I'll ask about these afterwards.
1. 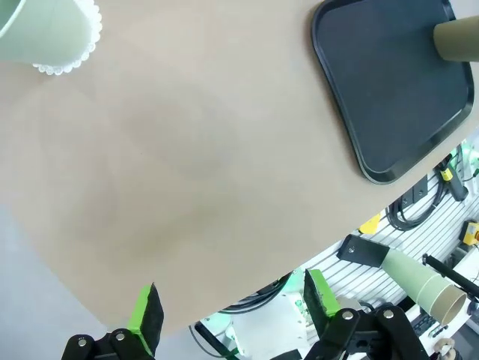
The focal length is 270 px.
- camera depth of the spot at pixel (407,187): 37.7 cm
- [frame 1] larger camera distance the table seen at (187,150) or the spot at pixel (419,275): The spot at pixel (419,275)
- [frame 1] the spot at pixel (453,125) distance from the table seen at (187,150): 45.0 cm
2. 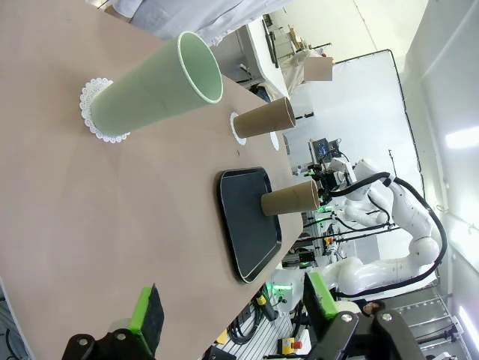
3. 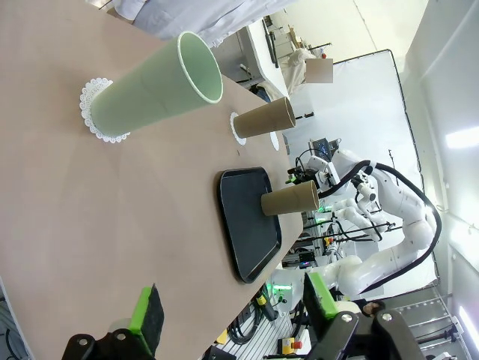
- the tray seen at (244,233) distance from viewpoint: 64.2 cm
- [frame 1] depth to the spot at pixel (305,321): 48.2 cm
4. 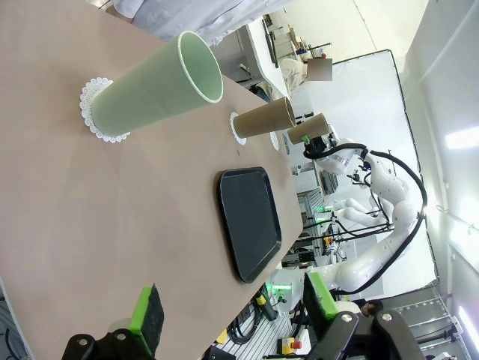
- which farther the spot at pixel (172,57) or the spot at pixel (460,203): The spot at pixel (460,203)
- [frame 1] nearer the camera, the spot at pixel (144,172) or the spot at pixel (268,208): The spot at pixel (144,172)
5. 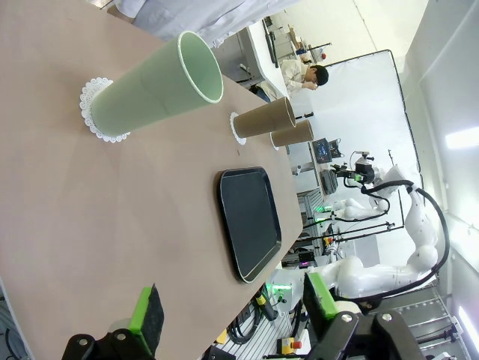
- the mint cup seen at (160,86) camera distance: 25.2 cm
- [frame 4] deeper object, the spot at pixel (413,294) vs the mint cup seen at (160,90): The spot at pixel (413,294)
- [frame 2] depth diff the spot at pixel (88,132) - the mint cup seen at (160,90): 4.6 cm
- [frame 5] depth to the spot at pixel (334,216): 252.9 cm
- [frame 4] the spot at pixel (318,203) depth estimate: 280.6 cm
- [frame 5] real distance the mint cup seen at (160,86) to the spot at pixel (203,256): 32.3 cm
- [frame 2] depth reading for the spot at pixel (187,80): 24.0 cm
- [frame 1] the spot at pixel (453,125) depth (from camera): 36.4 cm
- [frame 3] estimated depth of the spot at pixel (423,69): 315.8 cm
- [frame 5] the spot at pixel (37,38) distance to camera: 23.2 cm
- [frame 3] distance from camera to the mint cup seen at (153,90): 25.8 cm
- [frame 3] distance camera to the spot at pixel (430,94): 314.4 cm
